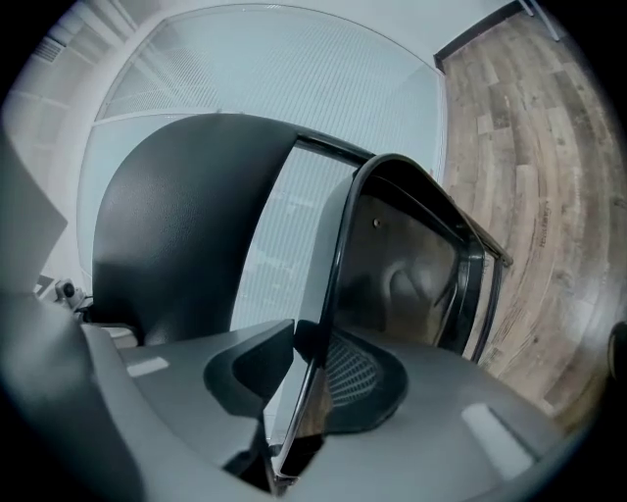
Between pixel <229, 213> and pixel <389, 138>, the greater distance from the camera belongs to pixel <389, 138>.
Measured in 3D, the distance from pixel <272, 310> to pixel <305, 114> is 89.6cm.
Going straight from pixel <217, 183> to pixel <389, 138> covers 81.6cm.
